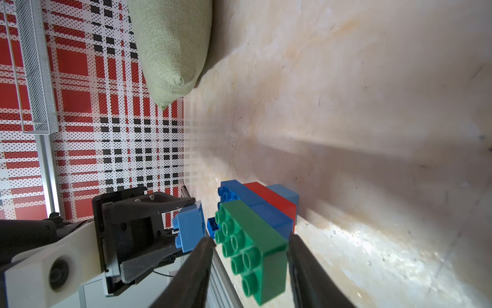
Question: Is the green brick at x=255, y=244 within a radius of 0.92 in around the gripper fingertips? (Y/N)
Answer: Y

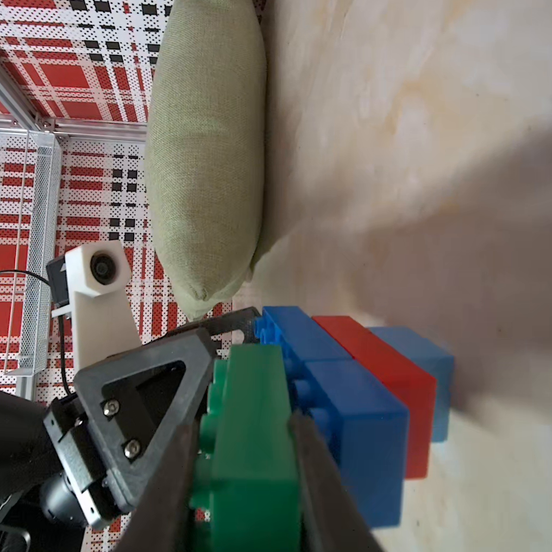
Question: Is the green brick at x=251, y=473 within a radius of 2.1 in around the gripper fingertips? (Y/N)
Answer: Y

